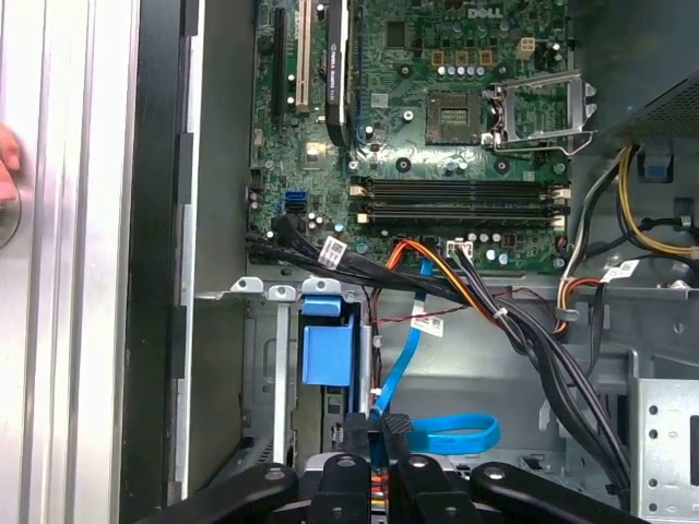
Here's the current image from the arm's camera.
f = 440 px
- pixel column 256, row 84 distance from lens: 34.4 centimeters.
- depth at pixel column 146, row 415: 18.2 centimeters.
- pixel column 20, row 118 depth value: 38.0 centimeters.
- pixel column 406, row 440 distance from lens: 13.8 centimeters.
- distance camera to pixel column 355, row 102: 30.6 centimeters.
